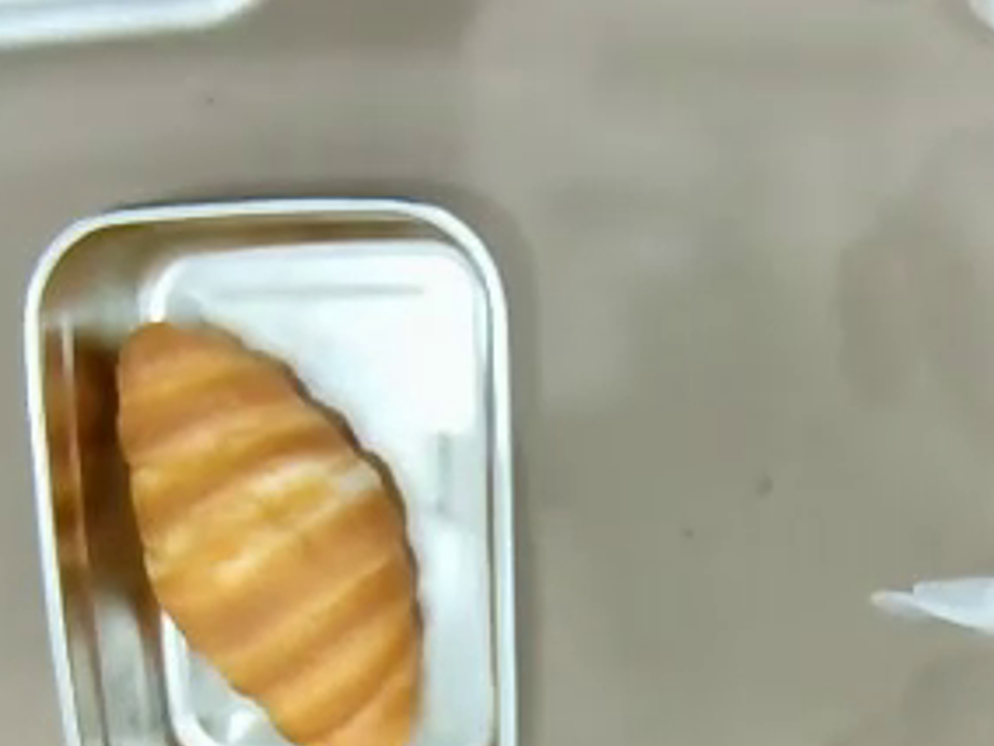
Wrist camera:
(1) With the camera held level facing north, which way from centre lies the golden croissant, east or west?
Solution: West
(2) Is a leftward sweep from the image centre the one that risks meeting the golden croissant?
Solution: Yes
